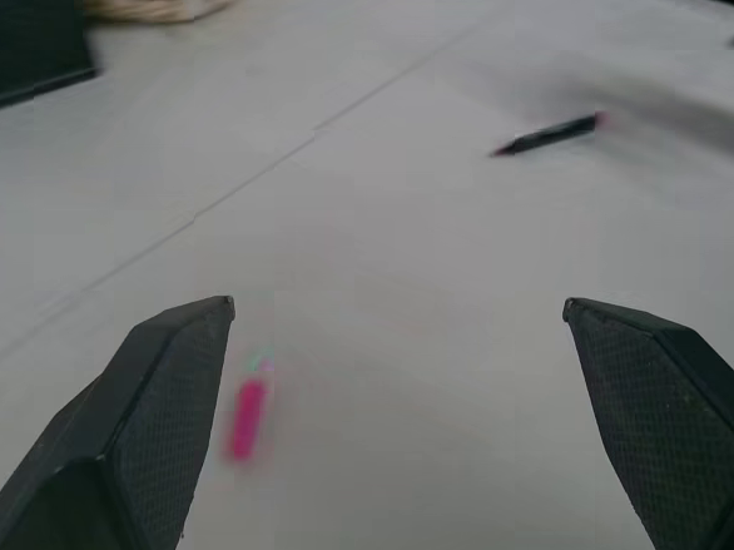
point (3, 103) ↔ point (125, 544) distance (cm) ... 37
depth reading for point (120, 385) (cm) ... 6
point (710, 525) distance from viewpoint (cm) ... 6
